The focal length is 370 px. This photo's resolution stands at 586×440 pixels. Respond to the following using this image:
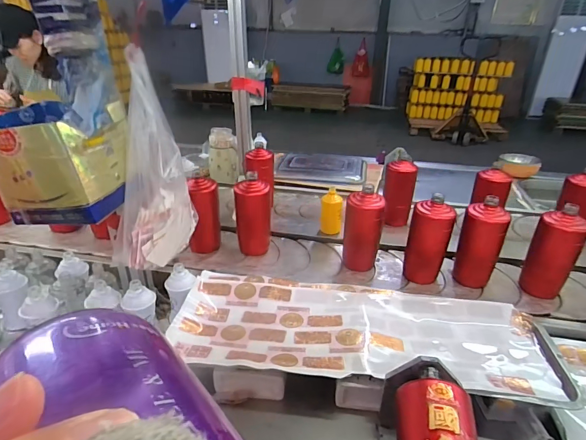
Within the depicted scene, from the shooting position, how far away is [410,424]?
0.396 m

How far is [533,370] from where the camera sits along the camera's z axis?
547 mm

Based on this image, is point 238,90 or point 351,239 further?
point 238,90

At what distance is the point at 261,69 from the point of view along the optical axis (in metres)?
1.207

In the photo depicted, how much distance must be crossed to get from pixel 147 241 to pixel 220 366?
227mm

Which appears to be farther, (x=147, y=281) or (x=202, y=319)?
(x=147, y=281)

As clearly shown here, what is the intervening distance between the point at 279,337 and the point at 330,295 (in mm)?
137

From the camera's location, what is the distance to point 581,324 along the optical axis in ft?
2.323

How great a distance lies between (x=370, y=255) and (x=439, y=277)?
0.167m

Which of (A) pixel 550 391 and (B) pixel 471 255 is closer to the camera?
(A) pixel 550 391

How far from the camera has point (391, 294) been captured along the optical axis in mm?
700

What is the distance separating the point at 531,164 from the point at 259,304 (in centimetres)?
121.3

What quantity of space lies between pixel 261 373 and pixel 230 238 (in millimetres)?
471

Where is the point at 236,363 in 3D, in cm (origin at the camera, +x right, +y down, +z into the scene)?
(-8.2, 20.8, 53.0)

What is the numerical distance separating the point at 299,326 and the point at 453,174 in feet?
3.193

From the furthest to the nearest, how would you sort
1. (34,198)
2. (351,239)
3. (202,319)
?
(351,239) > (202,319) > (34,198)

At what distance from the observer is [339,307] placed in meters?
0.661

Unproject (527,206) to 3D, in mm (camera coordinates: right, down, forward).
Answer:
(777, -44, 1194)

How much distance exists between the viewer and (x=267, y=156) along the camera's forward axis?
3.393 feet

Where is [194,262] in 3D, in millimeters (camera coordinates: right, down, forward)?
(-226, 99, 842)

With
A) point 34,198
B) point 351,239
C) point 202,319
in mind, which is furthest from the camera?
point 351,239

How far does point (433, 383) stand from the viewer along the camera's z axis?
0.408m

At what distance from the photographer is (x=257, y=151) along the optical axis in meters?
1.029
